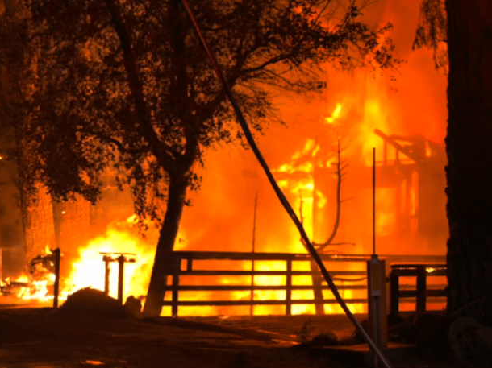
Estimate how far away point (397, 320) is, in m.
11.992
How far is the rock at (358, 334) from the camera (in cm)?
1090.2
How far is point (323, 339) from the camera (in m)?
10.891
